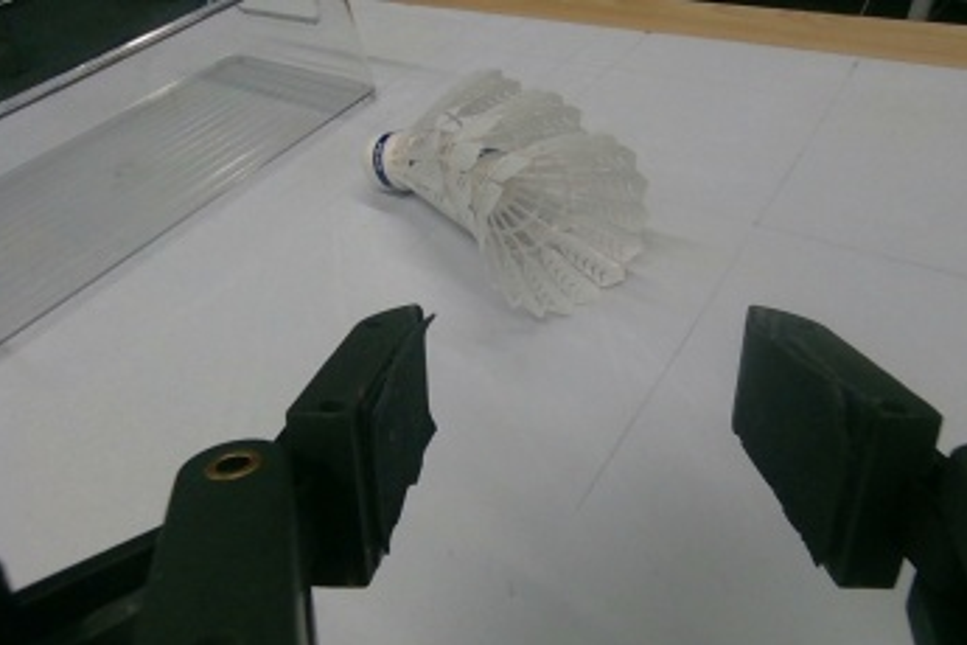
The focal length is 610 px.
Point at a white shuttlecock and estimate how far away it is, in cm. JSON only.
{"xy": [483, 178], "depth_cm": 20.9}
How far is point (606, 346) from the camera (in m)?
0.204
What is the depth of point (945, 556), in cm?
6.7
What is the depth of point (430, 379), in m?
0.204
